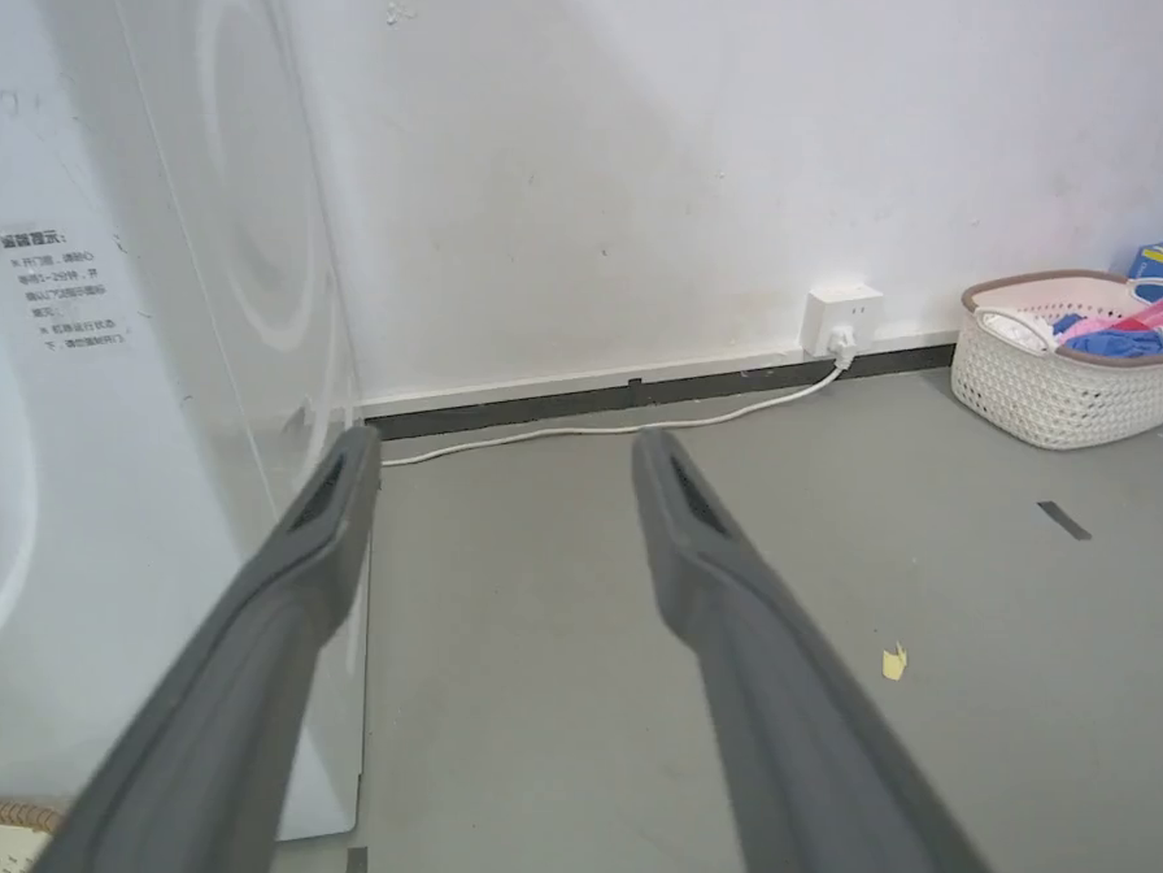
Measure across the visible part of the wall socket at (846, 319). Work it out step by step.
Real size ≈ 10.9 cm
Endpoints: (802, 323), (882, 316)
Size in the image = √((882 − 802)² + (323 − 316)²) = 80 px
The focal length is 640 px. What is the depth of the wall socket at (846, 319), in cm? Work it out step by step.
Depth = focal length × real size ÷ size in the image = 640 × 10.9 ÷ 80 = 87.2 cm
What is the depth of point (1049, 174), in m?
0.828
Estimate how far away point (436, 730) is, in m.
0.565
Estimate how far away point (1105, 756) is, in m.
0.496
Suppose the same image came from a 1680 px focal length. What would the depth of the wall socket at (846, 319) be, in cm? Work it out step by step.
Depth = focal length × real size ÷ size in the image = 1680 × 10.9 ÷ 80 = 228.9 cm
